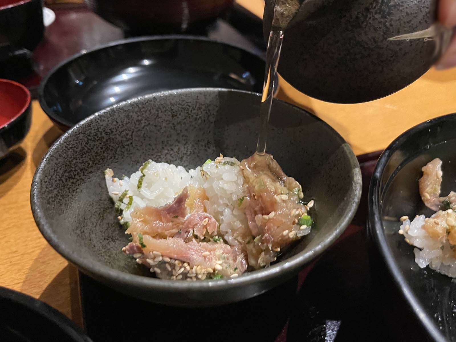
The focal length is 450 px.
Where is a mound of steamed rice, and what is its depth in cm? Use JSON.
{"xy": [174, 184], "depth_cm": 21.9}
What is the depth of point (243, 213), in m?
0.200
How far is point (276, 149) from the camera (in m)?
0.232
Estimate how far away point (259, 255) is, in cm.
18.8
